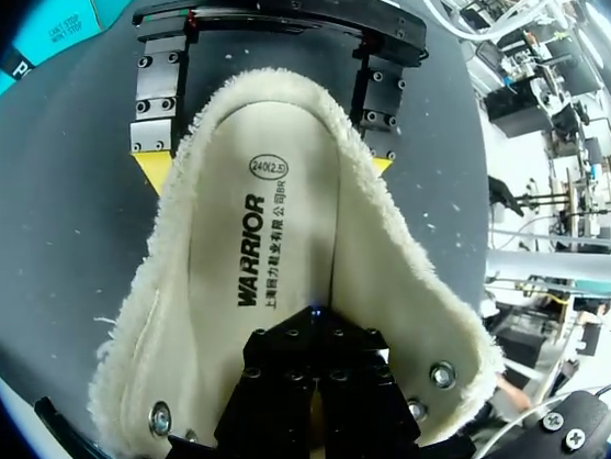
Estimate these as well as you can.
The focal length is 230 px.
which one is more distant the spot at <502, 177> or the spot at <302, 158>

the spot at <502, 177>

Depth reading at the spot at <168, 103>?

around 70 mm

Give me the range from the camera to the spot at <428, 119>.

around 171 mm

